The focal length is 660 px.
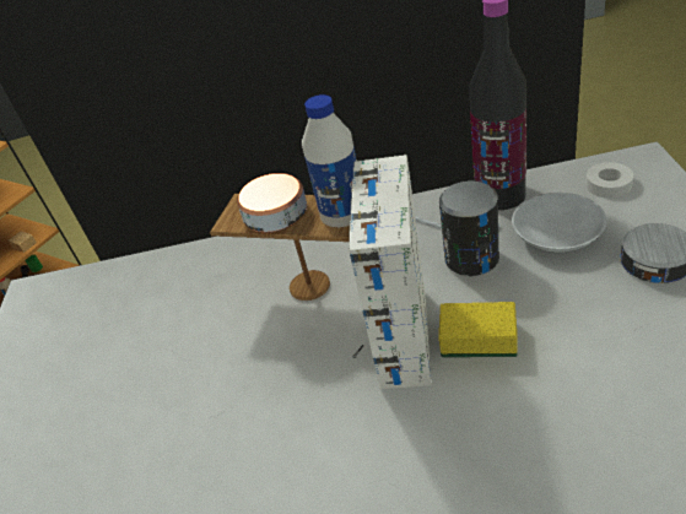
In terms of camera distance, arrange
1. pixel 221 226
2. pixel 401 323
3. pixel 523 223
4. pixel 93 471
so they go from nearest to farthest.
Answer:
1. pixel 401 323
2. pixel 93 471
3. pixel 221 226
4. pixel 523 223

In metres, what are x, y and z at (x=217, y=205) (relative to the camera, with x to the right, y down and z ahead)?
(-0.270, -0.111, 1.424)

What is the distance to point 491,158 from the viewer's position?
0.93 m

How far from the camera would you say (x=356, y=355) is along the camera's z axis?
0.82 meters

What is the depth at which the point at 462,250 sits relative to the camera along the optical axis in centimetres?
85.8

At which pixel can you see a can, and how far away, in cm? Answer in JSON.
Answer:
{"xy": [271, 203], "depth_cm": 80.9}

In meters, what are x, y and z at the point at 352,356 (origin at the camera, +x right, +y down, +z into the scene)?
(0.012, 0.123, 0.815)

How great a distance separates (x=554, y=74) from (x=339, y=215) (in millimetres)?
745

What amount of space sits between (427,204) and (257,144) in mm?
463

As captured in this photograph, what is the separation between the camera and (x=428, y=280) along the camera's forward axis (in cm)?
89.8

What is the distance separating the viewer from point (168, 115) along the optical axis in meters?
1.28

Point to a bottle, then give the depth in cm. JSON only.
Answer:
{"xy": [329, 161], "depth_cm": 74.5}

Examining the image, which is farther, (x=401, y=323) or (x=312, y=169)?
(x=312, y=169)

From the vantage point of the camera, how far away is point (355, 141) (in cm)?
136.4

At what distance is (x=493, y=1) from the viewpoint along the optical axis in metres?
0.81

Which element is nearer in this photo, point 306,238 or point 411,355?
point 411,355

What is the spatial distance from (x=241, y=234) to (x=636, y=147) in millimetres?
643

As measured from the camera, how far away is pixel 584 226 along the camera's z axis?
36.05 inches

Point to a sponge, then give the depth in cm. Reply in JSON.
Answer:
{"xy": [477, 329], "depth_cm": 76.9}

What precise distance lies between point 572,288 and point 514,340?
14.0 cm
